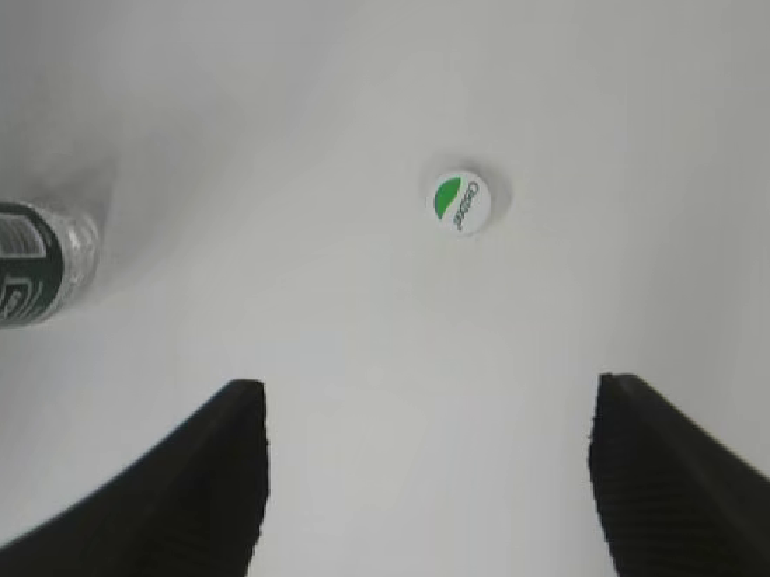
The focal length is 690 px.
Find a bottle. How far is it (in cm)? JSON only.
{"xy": [39, 246], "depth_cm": 29.5}
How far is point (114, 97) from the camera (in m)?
0.337
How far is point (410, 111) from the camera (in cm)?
32.6
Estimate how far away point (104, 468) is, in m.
0.347
